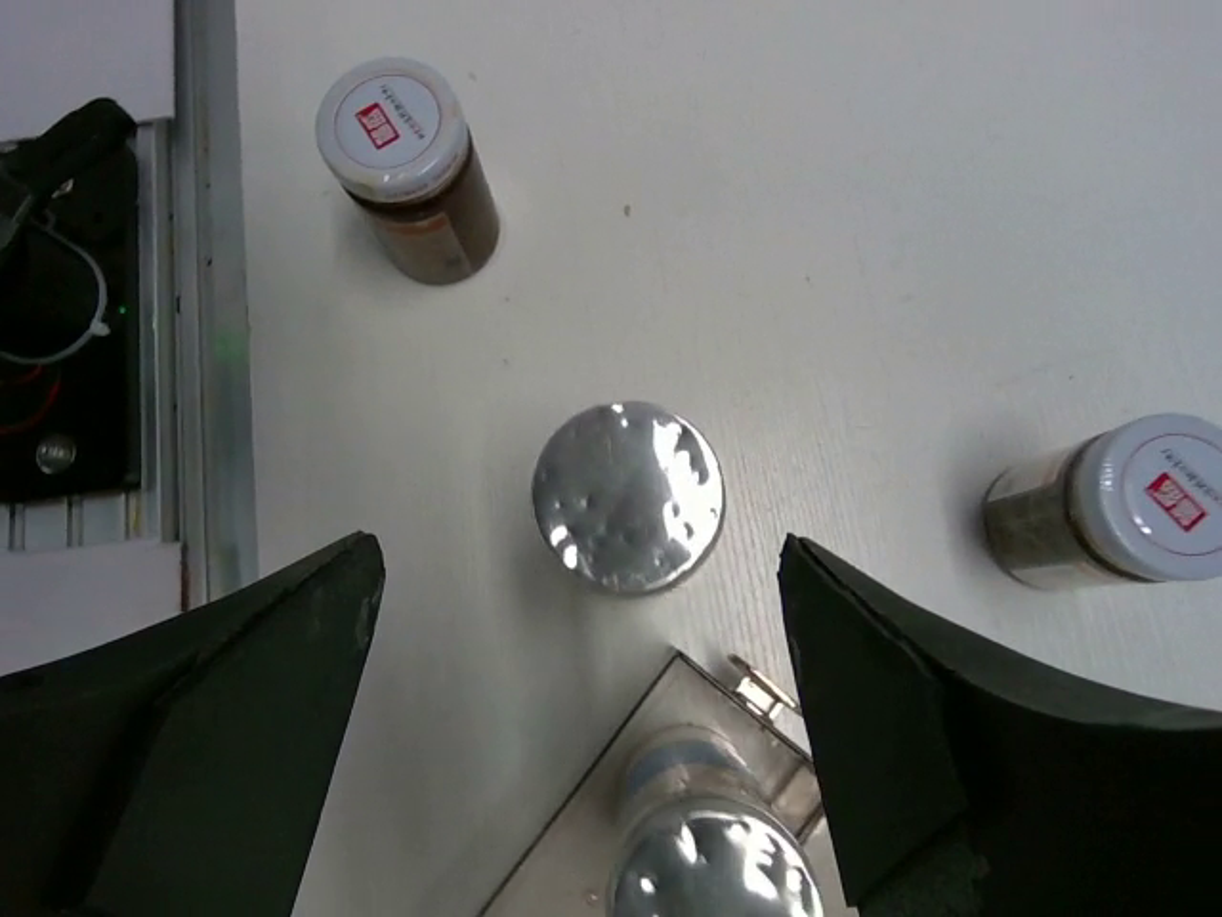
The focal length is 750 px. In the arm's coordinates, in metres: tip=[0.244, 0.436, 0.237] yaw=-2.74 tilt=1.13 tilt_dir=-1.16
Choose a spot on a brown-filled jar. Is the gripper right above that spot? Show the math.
Brown-filled jar: pixel (392, 132)
Where the gripper would land: (591, 585)
Gap right in the picture ≈ -0.087 m
Gap up in the picture ≈ 0.187 m
Picture right, in the arm's axes = (cos(yaw), sin(yaw)) = (cos(-2.74), sin(-2.74)) = (-0.920, -0.391)
Picture up, in the arm's axes = (-sin(yaw), cos(yaw)) = (0.391, -0.920)
Move = gap right × picture right + gap up × picture up = -0.087 × (-0.920, -0.391) + 0.187 × (0.391, -0.920) = (0.153, -0.138) m
New position = tip + move = (0.244, 0.436) + (0.153, -0.138) = (0.397, 0.298) m
Distance to move = √(0.153² + (-0.138)²) = 0.206 m
Lined up (within 0.02 m)? 0.206 ≥ 0.02, so no
